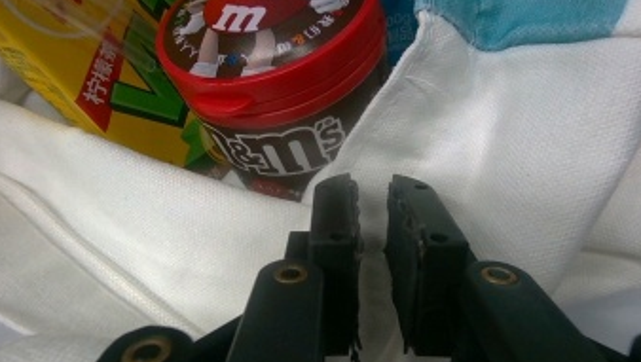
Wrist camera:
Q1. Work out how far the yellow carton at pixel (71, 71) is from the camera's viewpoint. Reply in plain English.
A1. About 12.1 cm from the camera.

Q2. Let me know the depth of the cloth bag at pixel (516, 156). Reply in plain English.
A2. 9.0 cm, roughly.

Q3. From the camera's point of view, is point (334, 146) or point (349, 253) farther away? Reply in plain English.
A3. Point (334, 146), it's more distant.

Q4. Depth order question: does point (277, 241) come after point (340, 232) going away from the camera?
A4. yes

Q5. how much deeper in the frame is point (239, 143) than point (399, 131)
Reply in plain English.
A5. by 2.1 cm

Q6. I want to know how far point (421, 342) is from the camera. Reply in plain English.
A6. Estimated at 7.5 cm.

